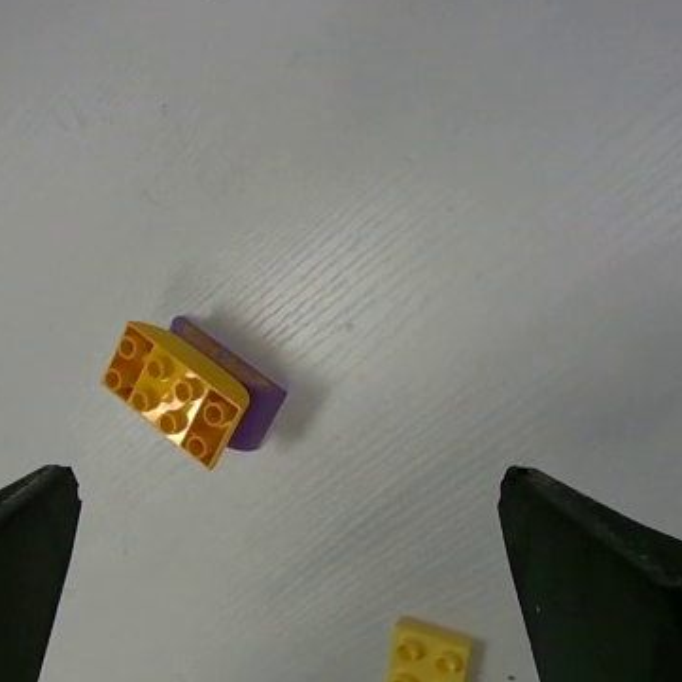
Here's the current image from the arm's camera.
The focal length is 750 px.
Seen from the wrist camera, is moving the yellow brick at (431, 656) toward the orange-yellow lego at (167, 380) a move to the right or to the left? Answer: Left
The yellow brick at (431, 656) is the target. Which way does the purple brick at (267, 395) have to move in the image to reach it, right or left? Answer: Right
To place the orange-yellow lego at (167, 380) at the yellow brick at (431, 656), would a person move it down or up in the picture? Answer: Down
Advancing 200 mm: do the gripper fingertips pass the purple brick at (267, 395)? (Y/N) Answer: Y
